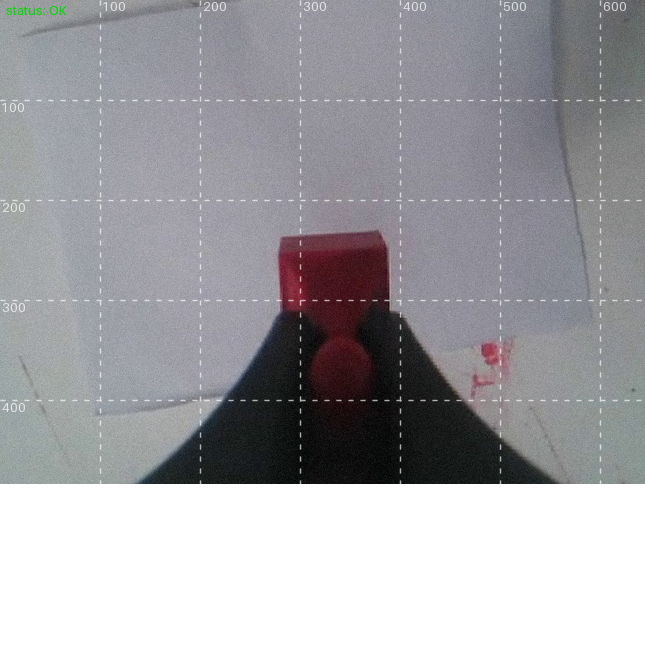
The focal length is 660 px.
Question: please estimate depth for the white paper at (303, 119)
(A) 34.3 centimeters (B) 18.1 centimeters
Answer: B

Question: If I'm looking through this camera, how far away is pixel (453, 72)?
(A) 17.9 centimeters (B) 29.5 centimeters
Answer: A

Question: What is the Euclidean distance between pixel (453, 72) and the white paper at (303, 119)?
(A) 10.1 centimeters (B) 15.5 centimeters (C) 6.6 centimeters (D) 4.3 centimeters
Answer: D

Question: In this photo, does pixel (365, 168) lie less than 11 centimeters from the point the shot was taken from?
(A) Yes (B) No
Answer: B

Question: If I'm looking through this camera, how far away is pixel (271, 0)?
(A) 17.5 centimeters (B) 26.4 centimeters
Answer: A

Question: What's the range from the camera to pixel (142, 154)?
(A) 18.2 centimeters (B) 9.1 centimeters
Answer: A

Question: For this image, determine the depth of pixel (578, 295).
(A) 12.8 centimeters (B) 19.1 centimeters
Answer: B

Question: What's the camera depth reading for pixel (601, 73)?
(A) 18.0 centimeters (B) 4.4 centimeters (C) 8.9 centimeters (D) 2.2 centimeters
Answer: A

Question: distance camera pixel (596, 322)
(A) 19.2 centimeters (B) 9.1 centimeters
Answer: A

